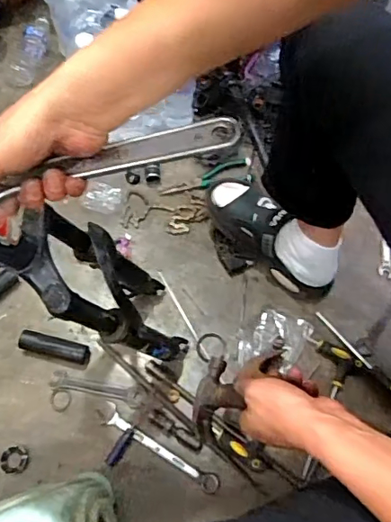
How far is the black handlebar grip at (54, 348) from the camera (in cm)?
84.8
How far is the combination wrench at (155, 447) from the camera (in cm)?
77.1
